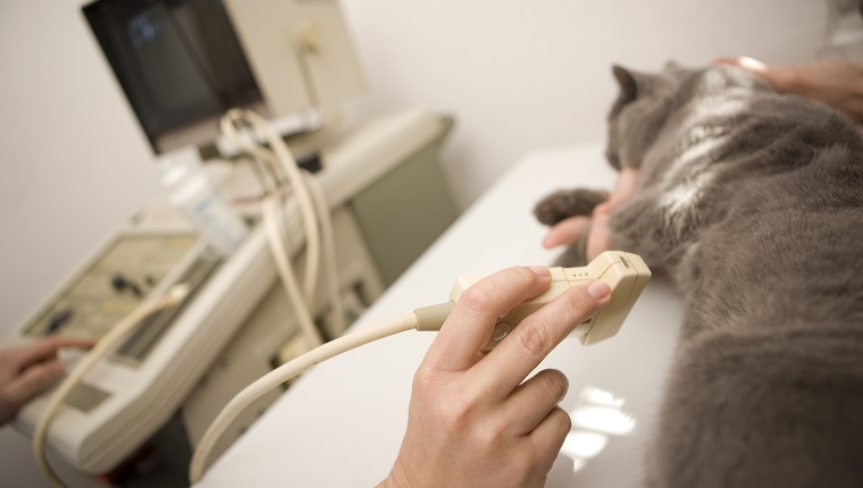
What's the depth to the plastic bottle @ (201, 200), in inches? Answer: 28.1 inches.
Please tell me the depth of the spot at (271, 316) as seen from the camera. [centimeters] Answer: 76.5 centimeters.
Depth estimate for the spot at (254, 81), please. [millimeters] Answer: 813 millimeters.
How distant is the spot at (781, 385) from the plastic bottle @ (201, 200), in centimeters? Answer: 69.9 centimeters.
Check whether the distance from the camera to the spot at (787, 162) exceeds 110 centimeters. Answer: No.
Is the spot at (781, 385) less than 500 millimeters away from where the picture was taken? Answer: Yes.
